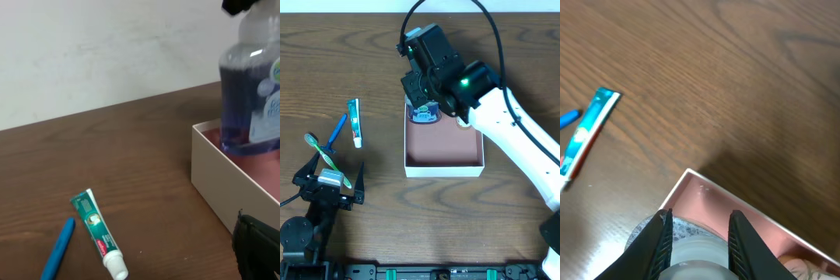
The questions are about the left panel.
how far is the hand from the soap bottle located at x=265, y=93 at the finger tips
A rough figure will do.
20 cm
